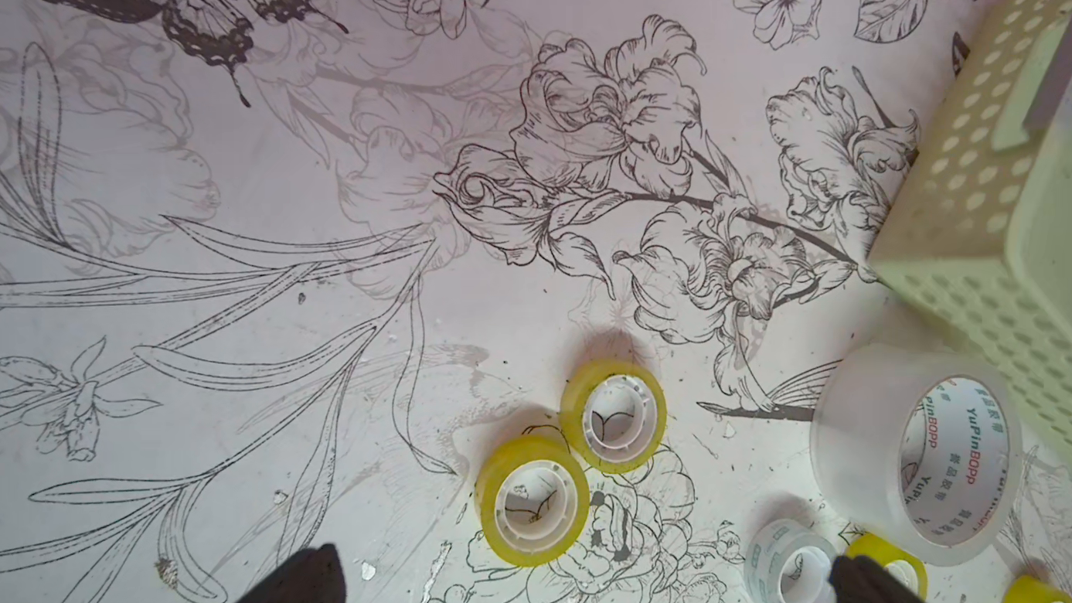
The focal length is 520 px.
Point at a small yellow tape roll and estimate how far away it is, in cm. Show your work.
Pixel: (613, 407)
Endpoints: (561, 399), (663, 433)
Span in the image = sqrt((663 - 561)**2 + (433 - 399)**2) = 108 px
Physical span ~ 4.9 cm
Distance = focal length * physical span / span in the image = 520 * 4.9 / 108 = 23.6 cm
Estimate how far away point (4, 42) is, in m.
0.17
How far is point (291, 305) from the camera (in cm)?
20.1
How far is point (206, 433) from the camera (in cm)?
19.2
